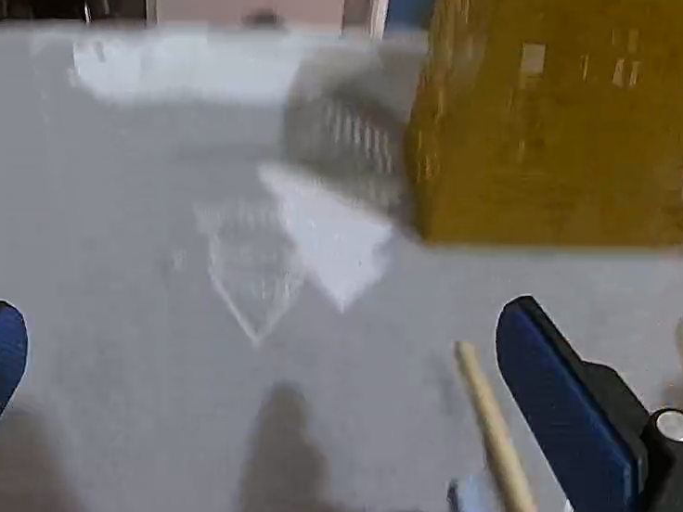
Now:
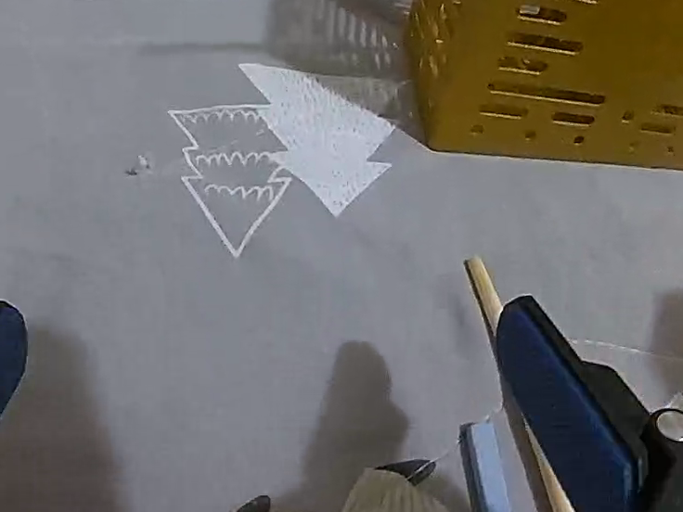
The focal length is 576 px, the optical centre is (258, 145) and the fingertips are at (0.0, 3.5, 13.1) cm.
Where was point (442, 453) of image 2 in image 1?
[432, 506]
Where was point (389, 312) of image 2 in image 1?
[387, 387]
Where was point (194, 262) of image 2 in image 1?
[219, 347]
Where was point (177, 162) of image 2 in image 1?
[202, 257]
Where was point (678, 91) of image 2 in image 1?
[650, 184]
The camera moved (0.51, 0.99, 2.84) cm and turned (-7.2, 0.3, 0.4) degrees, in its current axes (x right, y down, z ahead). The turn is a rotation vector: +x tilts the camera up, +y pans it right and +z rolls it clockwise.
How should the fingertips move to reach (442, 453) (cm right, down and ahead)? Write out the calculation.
Same point in image 1: (432, 506)
Lens distortion: too large to triangulate
Depth by eye ≈ 12.9 cm
Right of the camera ≈ 4.8 cm
Down from the camera ≈ 8.0 cm
From the fingertips = (right, down, depth) − fingertips = (4.8, 8.0, 12.9) − (0.0, 3.5, 13.1) = (4.8, 4.5, -0.2) cm
Between the fingers? no
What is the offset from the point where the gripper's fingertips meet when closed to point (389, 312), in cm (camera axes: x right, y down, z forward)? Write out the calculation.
Same point in image 1: (387, 387)
Lens distortion: too large to triangulate
Depth by eye ≈ 15.9 cm
Right of the camera ≈ 3.8 cm
Down from the camera ≈ 4.8 cm
From the fingertips = (right, down, depth) − fingertips = (3.8, 4.8, 15.9) − (0.0, 3.5, 13.1) = (3.8, 1.3, 2.8) cm
Between the fingers? no
